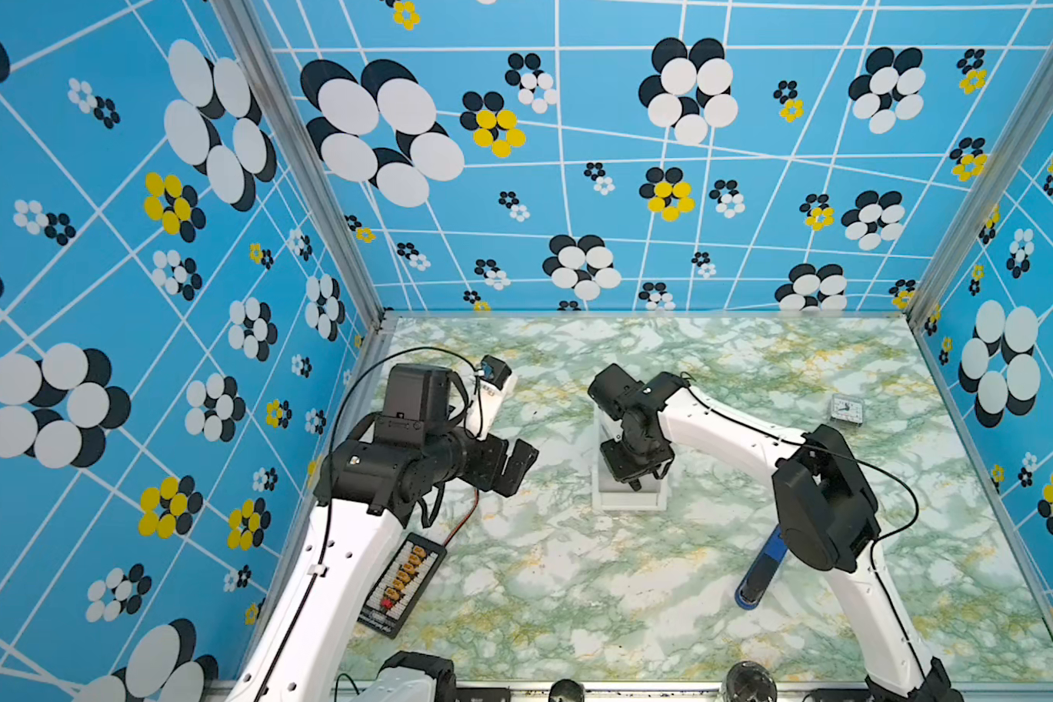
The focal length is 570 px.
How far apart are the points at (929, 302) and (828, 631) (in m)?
0.73
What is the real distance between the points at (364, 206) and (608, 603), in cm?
82.5
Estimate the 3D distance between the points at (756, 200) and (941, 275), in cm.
42.2
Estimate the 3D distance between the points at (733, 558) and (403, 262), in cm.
85.3
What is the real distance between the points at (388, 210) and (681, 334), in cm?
62.3
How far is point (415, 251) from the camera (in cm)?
114.4
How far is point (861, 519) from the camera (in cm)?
59.3
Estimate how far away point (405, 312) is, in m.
1.27
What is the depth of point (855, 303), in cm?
125.0
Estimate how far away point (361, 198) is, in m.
1.05
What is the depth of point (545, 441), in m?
1.03
